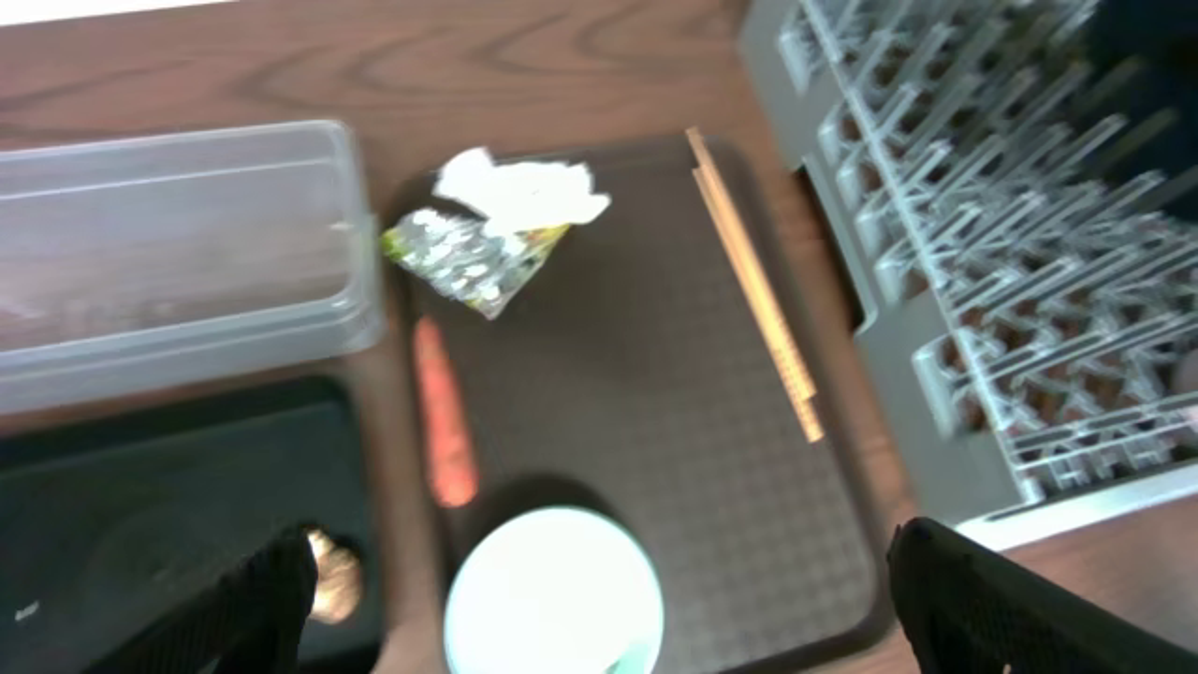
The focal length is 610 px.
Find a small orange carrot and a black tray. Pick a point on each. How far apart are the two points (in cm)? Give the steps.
Small orange carrot: at (452, 467), depth ≈ 38.3 cm
Black tray: at (152, 493), depth ≈ 38.5 cm
Gap in the image plane ≈ 19.4 cm
Depth gap = 38.5 - 38.3 = 0.2 cm
Distance = sqrt(gap in the image plane^2 + depth gap^2) = sqrt(19.4^2 + 0.2^2) = 19.4 cm
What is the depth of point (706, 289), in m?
0.476
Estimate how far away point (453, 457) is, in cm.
38.5
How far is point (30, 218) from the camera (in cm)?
39.9
